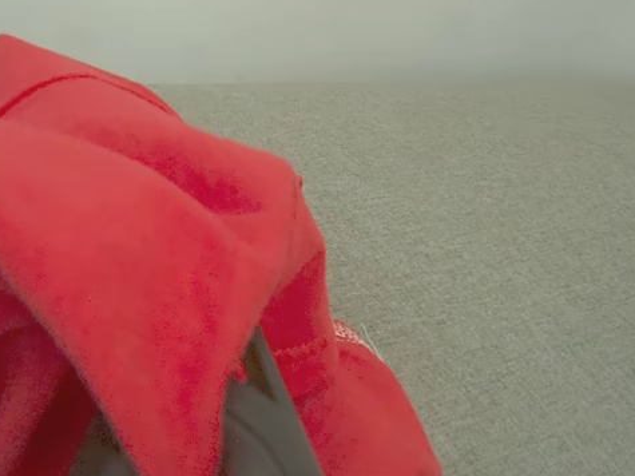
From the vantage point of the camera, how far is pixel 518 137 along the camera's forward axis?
0.337m

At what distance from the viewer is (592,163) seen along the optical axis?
1.112 feet

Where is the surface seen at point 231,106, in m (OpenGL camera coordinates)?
(-0.037, 0.056, -0.277)

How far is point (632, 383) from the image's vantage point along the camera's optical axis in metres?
0.222

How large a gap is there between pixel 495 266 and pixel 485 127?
0.112 metres

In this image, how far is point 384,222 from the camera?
246mm

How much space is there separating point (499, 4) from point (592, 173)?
0.908 ft

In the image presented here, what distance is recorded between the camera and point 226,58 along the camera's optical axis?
1.584ft

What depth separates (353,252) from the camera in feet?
0.747

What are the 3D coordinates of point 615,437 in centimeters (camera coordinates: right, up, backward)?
(8.7, -5.9, -20.1)

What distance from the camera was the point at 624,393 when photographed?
21.8cm

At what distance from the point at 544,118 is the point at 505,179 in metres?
0.084

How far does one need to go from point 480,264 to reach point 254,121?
0.107 metres

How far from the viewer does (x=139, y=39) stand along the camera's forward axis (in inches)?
17.37

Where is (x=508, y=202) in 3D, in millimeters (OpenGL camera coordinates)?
(77, 14, -284)

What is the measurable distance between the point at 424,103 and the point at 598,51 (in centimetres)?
38.2

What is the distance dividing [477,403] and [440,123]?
164 millimetres

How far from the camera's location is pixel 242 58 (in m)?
0.488
